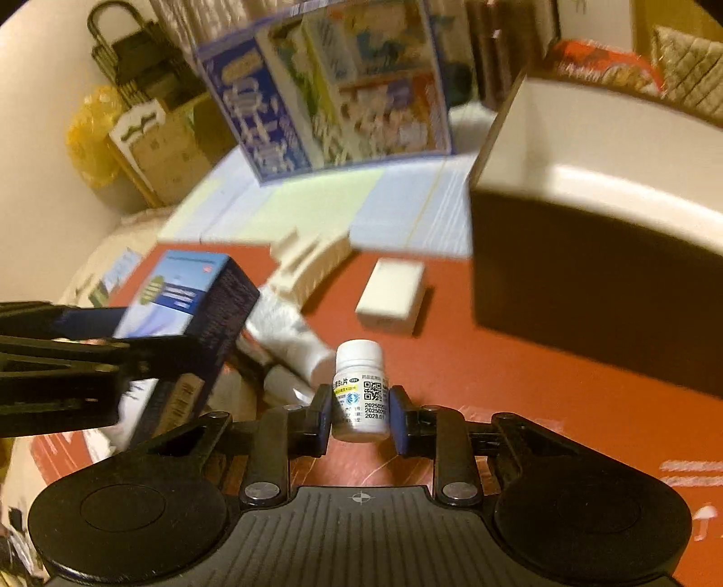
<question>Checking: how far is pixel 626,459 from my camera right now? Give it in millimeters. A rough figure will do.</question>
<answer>Approx. 146 millimeters.</answer>
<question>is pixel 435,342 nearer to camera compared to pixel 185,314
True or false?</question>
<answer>False.</answer>
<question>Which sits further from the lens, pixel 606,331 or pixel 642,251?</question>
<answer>Pixel 606,331.</answer>
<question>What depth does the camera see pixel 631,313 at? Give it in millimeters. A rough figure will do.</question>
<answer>Approx. 141 millimeters.</answer>
